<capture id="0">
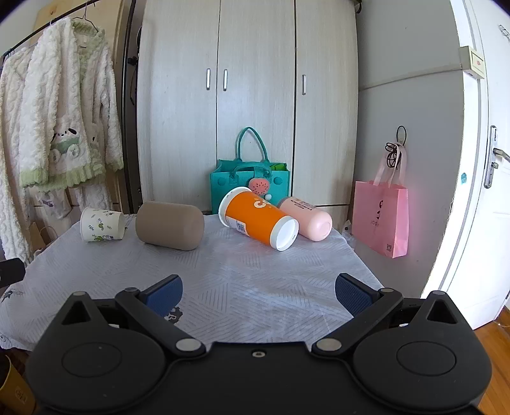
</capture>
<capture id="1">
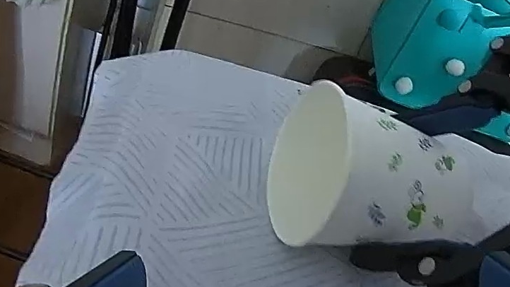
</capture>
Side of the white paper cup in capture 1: right.
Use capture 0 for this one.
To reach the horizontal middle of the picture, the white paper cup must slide right.
